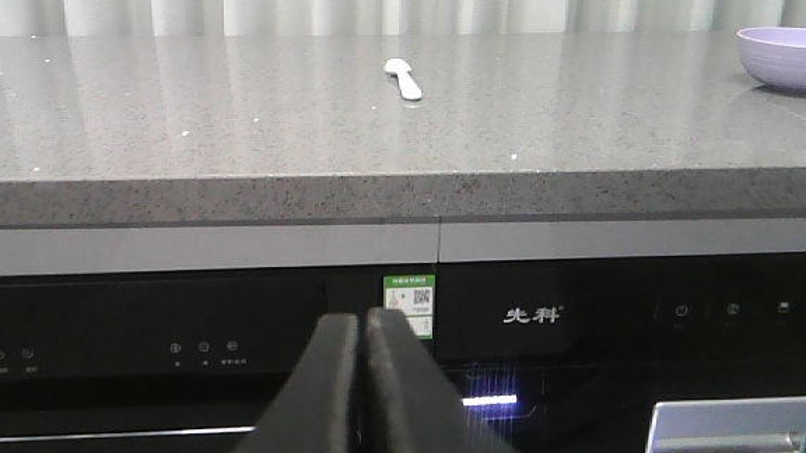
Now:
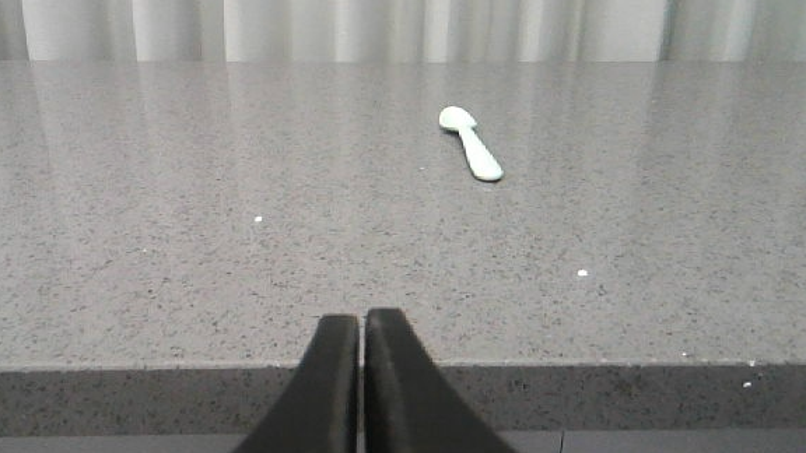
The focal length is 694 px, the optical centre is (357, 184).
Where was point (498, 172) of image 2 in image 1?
[419, 95]
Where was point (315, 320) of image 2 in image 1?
[293, 159]
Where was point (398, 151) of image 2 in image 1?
[353, 87]
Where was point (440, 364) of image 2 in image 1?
[363, 174]
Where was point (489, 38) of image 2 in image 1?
[434, 16]
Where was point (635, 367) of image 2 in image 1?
[472, 174]
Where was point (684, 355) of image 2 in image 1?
[501, 168]
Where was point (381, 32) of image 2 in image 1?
[348, 13]
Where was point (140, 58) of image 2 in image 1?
[156, 33]
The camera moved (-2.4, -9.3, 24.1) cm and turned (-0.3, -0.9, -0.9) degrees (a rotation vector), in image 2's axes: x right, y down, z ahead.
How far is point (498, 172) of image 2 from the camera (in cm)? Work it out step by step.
Same point in image 1: (419, 95)
Lens distortion: small
With the camera's turn undone = (419, 95) rotated by (0.3, 0.9, 0.9) degrees = (431, 92)
Disparity in y = 92 - 172 = -80 px
Pixels from centre = 92 - 184 = -92 px
Depth = (focal length * move down - pixels from centre * move ahead) / disparity = (694 * (-9.3) - (-92) * 24.1) / (-80) = (-6454.2 - (-2217.2)) / (-80) = -4237 / (-80) = 53.0 cm
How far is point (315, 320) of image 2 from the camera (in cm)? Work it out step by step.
Same point in image 1: (293, 159)
Lens distortion: small
With the camera's turn undone = (293, 159) rotated by (0.3, 0.9, 0.9) degrees = (304, 154)
Disparity in y = 154 - 320 = -166 px
Pixels from centre = 154 - 184 = -30 px
Depth = (focal length * move down - pixels from centre * move ahead) / disparity = (694 * (-9.3) - (-30) * 24.1) / (-166) = (-6454.2 - (-723)) / (-166) = -5731.2 / (-166) = 34.5 cm
